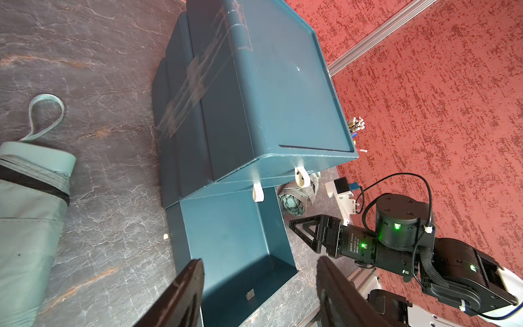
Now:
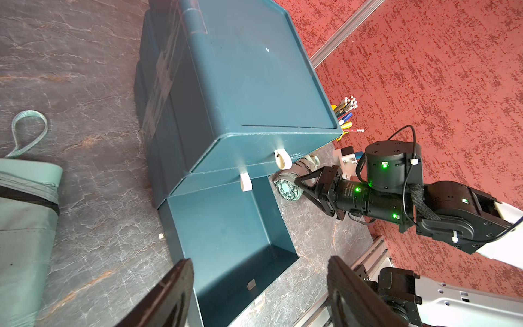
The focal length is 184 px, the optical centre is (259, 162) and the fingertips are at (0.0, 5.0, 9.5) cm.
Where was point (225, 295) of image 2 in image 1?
[225, 302]
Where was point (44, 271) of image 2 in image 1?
[50, 264]
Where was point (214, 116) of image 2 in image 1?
[255, 134]
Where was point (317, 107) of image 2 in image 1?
[337, 130]
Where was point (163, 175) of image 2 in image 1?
[179, 177]
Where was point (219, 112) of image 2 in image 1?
[261, 131]
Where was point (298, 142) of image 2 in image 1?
[319, 163]
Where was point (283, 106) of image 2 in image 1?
[310, 128]
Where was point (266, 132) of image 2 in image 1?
[299, 154]
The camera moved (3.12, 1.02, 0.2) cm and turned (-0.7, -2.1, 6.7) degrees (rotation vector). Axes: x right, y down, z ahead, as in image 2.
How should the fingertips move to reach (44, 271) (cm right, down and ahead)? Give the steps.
In image 1: (50, 264)
Lens distortion: small
With the camera's turn undone = (50, 264) rotated by (0.7, 2.1, -6.7) degrees = (79, 279)
Shift in x = 79 - 44 = 35 px
Pixels from centre = 79 - 259 = -180 px
Depth = (focal length · move right - pixels from centre · move ahead) / shift = (184 · 3.12 - (-180) · 0.2) / 35 = (574.08 - (-36)) / 35 = 610.08 / 35 = 17.4 cm
Right of the camera ≈ -20.4 cm
Down from the camera ≈ 9.8 cm
From the fingertips = (right, down, depth) - fingertips = (-20.4, 9.8, 17.4) - (0.0, 5.0, 9.5) = (-20.4, 4.8, 7.9) cm
Between the fingers? no
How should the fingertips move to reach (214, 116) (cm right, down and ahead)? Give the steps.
In image 1: (255, 134)
Lens distortion: small
With the camera's turn undone = (255, 134) rotated by (0.7, 2.1, -6.7) degrees = (258, 132)
Shift in x = 258 - 214 = 44 px
Pixels from centre = 258 - 259 = -1 px
Depth = (focal length · move right - pixels from centre · move ahead) / shift = (184 · 3.12 - (-1) · 0.2) / 44 = (574.08 - (-0.2)) / 44 = 574.28 / 44 = 13.1 cm
Right of the camera ≈ -3.2 cm
Down from the camera ≈ -3.0 cm
From the fingertips = (right, down, depth) - fingertips = (-3.2, -3.0, 13.1) - (0.0, 5.0, 9.5) = (-3.2, -8.0, 3.6) cm
Between the fingers? no
